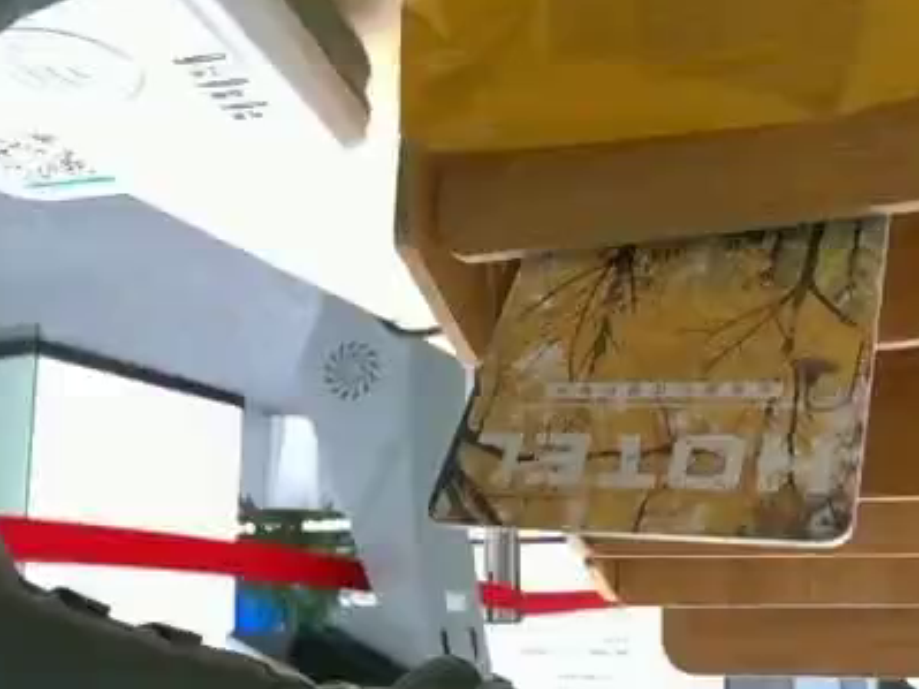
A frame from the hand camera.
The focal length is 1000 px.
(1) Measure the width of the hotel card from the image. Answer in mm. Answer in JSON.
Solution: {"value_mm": 55}
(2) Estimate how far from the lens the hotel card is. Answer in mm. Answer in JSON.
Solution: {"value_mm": 134}
